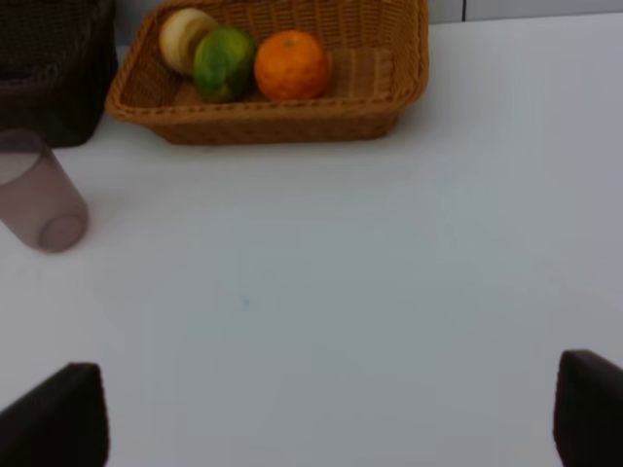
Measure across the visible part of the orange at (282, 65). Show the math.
True size ≈ 7.0 cm
Edges: (255, 65), (327, 65)
Apparent size = 327 − 255 = 72 px
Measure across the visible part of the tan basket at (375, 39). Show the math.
True size ≈ 29.6 cm
Edges: (119, 72), (427, 72)
Apparent size = 427 − 119 = 308 px
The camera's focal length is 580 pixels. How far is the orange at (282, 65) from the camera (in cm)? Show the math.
Depth = focal length × true size / apparent size = 580 × 7.0 / 72 = 56.4 cm
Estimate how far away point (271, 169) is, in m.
0.56
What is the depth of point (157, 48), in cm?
62.8
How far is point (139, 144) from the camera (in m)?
0.61
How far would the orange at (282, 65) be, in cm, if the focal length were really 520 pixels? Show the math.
Depth = focal length × true size / apparent size = 520 × 7.0 / 72 = 50.6 cm
